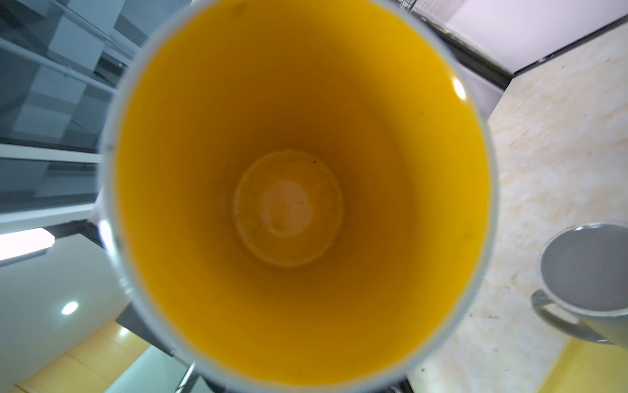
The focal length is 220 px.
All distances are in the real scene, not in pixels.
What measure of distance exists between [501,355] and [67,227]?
1.069 meters

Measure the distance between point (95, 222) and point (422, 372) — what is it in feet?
3.295

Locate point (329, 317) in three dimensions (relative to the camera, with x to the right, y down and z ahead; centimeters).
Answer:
(0.8, 3.9, 6.9)

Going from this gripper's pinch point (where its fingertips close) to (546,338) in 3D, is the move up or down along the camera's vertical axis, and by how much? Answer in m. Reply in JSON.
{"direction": "down", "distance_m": 0.122}

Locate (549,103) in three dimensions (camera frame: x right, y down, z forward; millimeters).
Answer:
(490, -154, 437)

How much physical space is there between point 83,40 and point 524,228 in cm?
266.0

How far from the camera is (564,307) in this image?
17.6 cm

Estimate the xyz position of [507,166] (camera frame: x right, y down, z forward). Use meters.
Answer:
(0.424, -0.040, 0.457)

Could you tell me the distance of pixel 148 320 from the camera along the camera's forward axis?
0.044 m

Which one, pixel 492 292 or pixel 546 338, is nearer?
pixel 546 338

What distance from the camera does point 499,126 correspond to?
0.547m

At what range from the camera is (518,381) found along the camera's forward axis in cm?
27.0

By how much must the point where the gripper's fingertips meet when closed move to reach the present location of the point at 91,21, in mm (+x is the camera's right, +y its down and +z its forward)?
(-1609, -1214, 1556)

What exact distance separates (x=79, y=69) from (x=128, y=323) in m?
1.998

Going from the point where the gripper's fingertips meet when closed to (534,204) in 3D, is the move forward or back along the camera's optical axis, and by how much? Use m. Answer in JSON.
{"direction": "forward", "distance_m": 0.269}

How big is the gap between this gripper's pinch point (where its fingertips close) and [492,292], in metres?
0.414

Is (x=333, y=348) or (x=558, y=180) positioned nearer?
(x=333, y=348)

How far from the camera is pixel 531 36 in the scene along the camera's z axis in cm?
51.9

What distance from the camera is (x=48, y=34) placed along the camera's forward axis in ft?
4.951

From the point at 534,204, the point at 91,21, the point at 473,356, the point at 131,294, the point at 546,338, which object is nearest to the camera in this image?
the point at 131,294

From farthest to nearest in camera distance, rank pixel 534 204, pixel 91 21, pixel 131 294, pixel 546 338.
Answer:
pixel 91 21 → pixel 534 204 → pixel 546 338 → pixel 131 294

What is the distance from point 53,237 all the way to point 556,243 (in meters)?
1.036

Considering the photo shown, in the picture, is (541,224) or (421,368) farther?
(421,368)

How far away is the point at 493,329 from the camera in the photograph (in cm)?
32.4

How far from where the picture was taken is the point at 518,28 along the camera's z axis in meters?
0.523

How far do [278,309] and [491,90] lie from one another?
0.849m

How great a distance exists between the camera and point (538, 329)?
0.277 m
